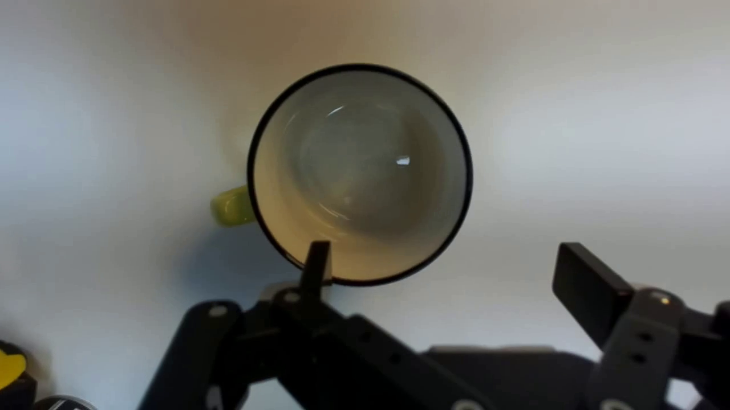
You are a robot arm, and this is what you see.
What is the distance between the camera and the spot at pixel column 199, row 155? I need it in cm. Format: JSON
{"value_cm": 25}
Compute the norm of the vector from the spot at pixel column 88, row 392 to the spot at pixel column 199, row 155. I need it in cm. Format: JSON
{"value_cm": 19}
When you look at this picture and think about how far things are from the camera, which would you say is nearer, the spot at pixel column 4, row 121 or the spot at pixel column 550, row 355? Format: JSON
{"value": "spot at pixel column 550, row 355"}
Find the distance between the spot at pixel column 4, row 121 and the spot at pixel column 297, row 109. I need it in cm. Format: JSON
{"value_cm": 19}
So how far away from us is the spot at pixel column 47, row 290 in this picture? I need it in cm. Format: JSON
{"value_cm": 28}
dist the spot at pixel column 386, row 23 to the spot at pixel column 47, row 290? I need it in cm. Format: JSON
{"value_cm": 28}
